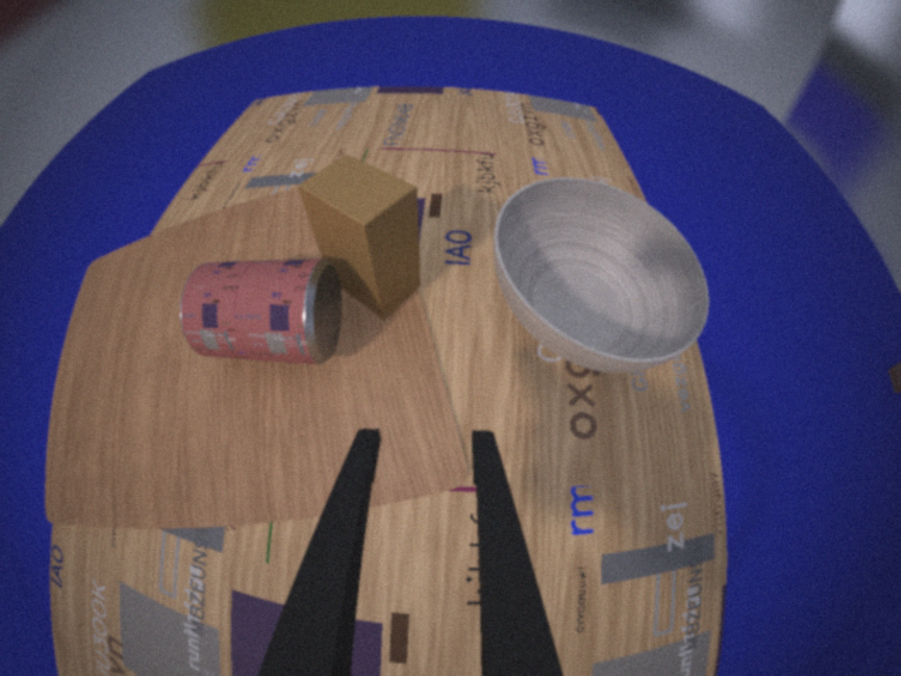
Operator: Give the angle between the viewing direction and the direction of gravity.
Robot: approximately 28 deg
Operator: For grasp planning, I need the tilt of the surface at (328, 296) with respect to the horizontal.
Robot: approximately 90 deg
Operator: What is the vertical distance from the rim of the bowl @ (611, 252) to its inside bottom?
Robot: approximately 7.1 cm
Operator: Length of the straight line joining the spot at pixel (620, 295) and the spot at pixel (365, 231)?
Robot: approximately 23.4 cm
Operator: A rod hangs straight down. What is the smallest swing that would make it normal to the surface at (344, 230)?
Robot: approximately 90 deg
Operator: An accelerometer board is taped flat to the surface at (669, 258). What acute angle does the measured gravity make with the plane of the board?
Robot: approximately 18 deg
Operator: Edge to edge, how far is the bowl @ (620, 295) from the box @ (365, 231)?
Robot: approximately 5.3 cm
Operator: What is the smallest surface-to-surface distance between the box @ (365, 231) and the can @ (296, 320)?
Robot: approximately 0.6 cm
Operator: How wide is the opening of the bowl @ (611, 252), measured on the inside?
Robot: approximately 16.9 cm
